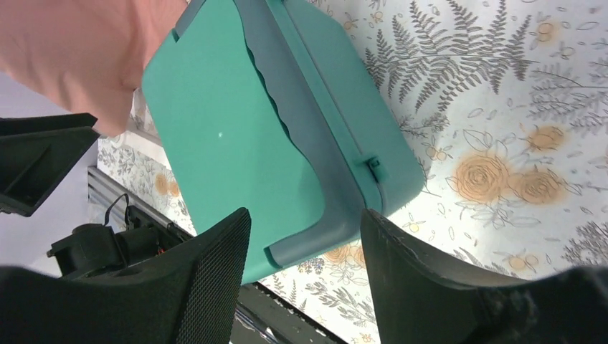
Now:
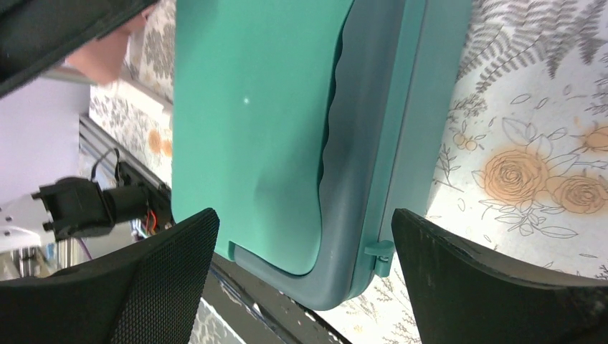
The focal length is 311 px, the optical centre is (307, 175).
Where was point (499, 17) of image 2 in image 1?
[447, 49]
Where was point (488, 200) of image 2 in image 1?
[463, 201]
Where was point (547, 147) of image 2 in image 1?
[503, 150]
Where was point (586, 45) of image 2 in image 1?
[517, 65]
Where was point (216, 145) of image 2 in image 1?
[223, 176]
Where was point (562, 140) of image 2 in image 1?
[514, 143]
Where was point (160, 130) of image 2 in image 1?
[166, 172]
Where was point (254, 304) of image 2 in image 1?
[266, 329]
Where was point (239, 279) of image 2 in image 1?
[251, 305]
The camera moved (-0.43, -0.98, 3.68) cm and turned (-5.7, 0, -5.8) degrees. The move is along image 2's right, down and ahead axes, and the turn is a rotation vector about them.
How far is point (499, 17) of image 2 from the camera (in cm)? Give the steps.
Same point in image 1: (447, 49)
Lens distortion: small
With the camera's turn undone = (447, 49) rotated by (5.7, 0, 5.8) degrees = (467, 27)
Parallax in x = 467 - 499 = -32 px
Pixels from centre = 467 - 307 = 160 px
Depth = (focal length * move right - pixels from centre * move ahead) / parallax = (311 * (-0.43) - 160 * 3.68) / (-32) = (-133.73 - 588.8) / (-32) = -722.53 / (-32) = 22.6 cm
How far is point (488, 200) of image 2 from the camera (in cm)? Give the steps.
Same point in image 1: (463, 201)
Lens distortion: small
With the camera's turn undone = (463, 201) rotated by (5.7, 0, 5.8) degrees = (460, 186)
Parallax in x = 460 - 488 = -28 px
Pixels from centre = 460 - 307 = 153 px
Depth = (focal length * move right - pixels from centre * move ahead) / parallax = (311 * (-0.43) - 153 * 3.68) / (-28) = (-133.73 - 563.04) / (-28) = -696.77 / (-28) = 24.9 cm
